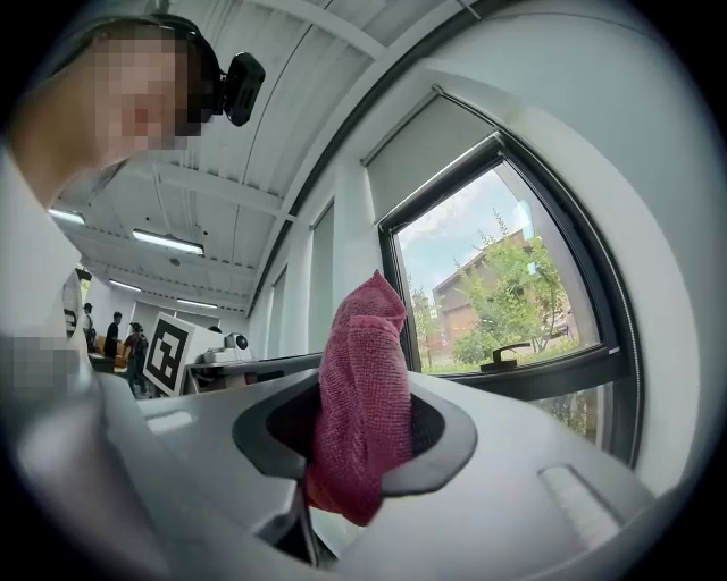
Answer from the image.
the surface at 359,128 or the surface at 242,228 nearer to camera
surface at 359,128
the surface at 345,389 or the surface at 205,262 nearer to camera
surface at 345,389
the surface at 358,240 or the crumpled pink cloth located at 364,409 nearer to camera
crumpled pink cloth located at 364,409
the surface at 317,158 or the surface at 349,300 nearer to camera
surface at 349,300
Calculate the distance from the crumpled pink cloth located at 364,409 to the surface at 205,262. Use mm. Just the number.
4053
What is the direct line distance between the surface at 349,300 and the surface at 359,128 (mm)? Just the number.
1402
